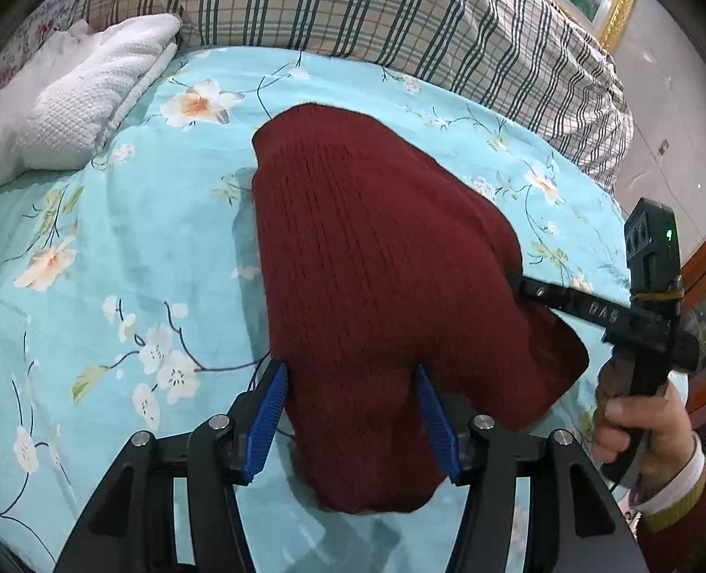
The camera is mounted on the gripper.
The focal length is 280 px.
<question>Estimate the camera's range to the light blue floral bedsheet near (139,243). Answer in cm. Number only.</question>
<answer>15.2</answer>
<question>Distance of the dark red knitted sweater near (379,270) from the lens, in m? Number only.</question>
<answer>0.123</answer>
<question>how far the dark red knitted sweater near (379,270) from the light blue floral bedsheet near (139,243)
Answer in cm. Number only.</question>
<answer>16.0</answer>
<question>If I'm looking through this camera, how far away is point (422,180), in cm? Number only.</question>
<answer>17.1</answer>
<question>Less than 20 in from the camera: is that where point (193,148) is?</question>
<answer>Yes.</answer>
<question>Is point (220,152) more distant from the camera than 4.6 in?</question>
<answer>Yes.</answer>
